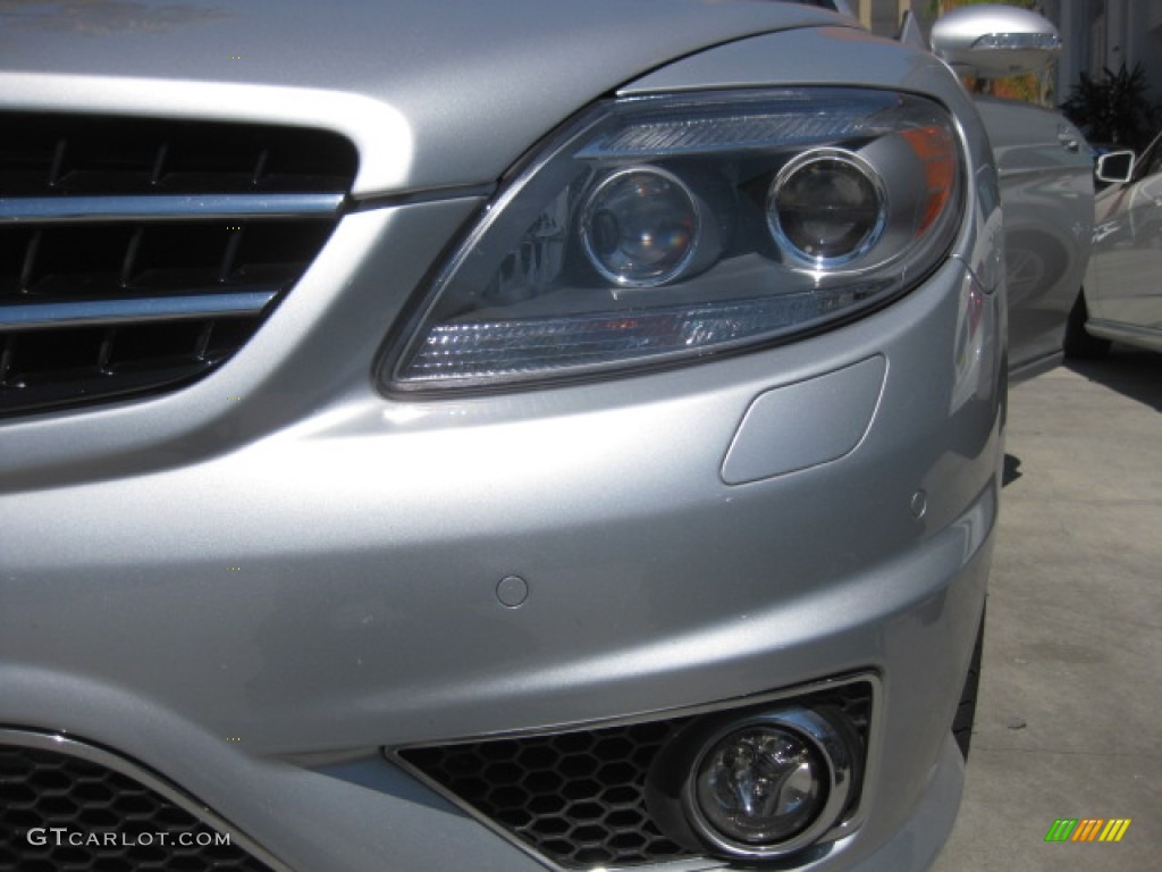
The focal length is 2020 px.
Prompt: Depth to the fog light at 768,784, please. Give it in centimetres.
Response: 138.2 cm

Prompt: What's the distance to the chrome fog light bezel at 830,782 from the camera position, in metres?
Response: 1.378 m

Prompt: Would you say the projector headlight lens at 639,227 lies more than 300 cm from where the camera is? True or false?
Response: false

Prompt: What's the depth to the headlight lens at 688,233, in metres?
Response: 1.399 m

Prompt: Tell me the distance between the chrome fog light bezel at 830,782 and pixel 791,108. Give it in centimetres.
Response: 46.6 cm

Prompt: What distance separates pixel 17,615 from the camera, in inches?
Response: 50.6 in

